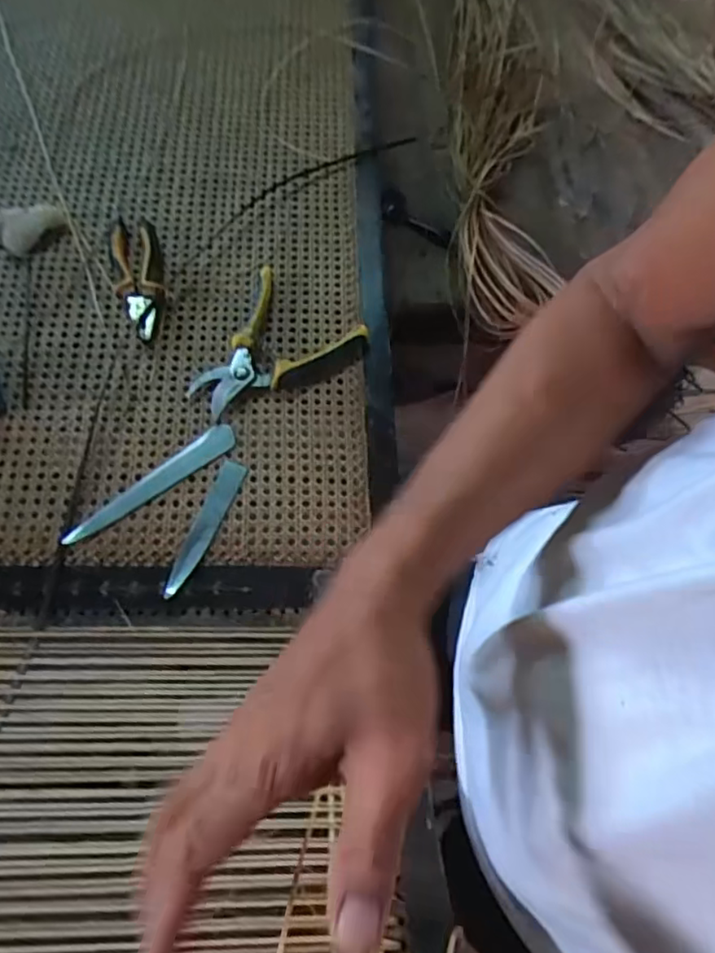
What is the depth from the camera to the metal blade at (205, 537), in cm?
57.2
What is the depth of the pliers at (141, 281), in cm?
66.9
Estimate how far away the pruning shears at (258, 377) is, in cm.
64.6
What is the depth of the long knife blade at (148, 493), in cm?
58.9
